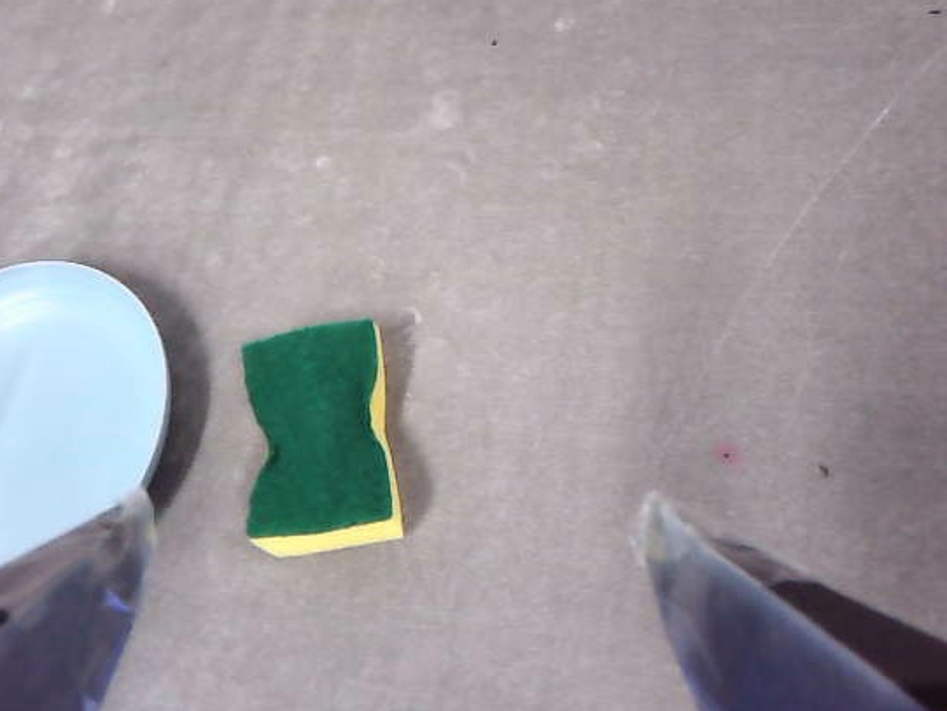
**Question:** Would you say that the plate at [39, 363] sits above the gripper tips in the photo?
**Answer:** Yes.

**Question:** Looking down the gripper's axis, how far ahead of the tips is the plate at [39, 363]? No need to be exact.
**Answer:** Something like 30 centimetres.

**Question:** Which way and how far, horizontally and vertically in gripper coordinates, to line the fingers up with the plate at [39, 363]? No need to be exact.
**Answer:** It's 20 centimetres to the left and 9 centimetres down in the gripper's frame.

